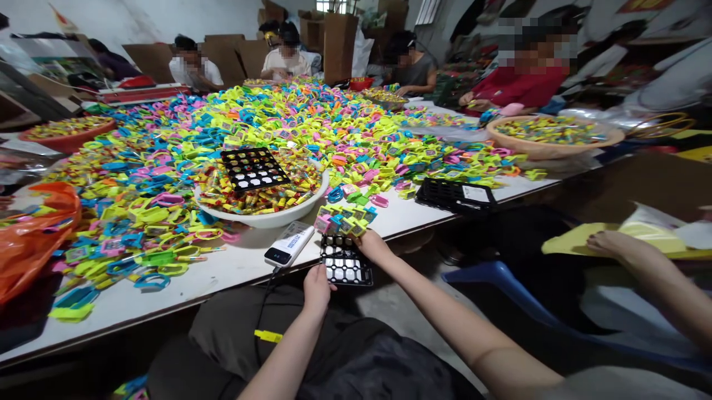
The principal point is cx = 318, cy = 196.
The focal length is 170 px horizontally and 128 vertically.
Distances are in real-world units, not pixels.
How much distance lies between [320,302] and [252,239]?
0.256 m

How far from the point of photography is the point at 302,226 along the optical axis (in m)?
0.469

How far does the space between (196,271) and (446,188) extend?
0.754 meters

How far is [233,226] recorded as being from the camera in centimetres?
47.9

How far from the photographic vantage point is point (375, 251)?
14.87 inches

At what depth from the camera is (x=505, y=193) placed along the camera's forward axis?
0.617m

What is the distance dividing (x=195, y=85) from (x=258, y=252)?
243.3cm

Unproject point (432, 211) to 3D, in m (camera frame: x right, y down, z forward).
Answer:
(0.361, 0.061, 0.547)

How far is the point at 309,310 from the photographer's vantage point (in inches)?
12.27

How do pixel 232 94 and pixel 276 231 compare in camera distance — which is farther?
pixel 232 94

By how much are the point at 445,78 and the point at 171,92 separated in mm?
3482

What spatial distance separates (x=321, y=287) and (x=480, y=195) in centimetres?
55.9

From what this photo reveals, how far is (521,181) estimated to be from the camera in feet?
2.172

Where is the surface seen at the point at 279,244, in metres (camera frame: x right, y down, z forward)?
(-0.094, 0.155, 0.426)

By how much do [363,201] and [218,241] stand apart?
454 mm

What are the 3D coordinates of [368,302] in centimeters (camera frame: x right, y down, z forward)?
(24.3, 67.5, 82.9)

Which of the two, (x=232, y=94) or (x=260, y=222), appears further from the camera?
(x=232, y=94)

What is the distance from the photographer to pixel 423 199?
567 millimetres

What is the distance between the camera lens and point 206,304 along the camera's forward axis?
0.326 m

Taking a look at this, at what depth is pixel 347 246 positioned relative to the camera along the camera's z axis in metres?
0.447

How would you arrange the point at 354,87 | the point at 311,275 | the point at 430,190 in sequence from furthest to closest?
the point at 354,87, the point at 430,190, the point at 311,275

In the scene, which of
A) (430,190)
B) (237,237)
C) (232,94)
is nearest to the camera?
(237,237)
